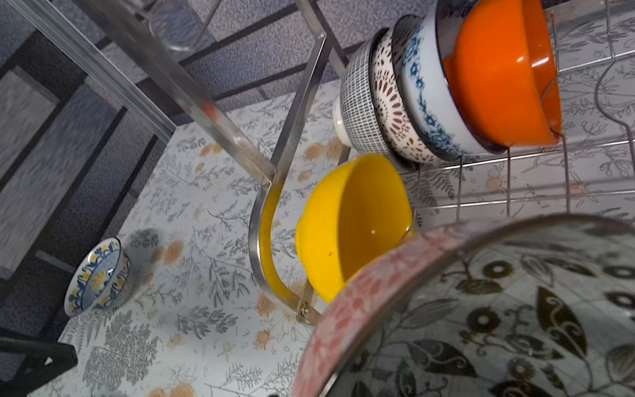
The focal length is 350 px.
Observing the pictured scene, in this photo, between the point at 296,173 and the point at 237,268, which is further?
the point at 296,173

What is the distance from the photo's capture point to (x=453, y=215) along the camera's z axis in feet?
1.07

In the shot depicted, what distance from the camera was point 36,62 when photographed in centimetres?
60.3

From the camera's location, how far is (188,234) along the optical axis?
0.52m

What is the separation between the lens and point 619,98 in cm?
31.5

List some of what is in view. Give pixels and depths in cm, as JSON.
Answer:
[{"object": "plain orange bowl", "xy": [501, 60], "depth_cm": 22.5}]

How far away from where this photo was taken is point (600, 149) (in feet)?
0.98

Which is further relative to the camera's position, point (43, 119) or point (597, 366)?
point (43, 119)

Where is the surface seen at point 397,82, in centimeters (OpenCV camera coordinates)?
(5.9, -8.0, 27.0)

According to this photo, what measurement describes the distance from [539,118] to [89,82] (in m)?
0.76

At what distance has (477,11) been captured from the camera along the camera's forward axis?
0.24 m

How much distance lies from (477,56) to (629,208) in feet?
0.51

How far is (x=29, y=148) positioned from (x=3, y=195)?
8.7 cm

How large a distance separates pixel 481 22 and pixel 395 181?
0.358ft

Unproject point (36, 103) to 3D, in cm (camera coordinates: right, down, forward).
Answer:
(-50.4, -15.9, 59.5)

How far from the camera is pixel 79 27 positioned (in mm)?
629

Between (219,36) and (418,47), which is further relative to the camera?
(219,36)

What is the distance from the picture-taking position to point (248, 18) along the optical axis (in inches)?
20.85
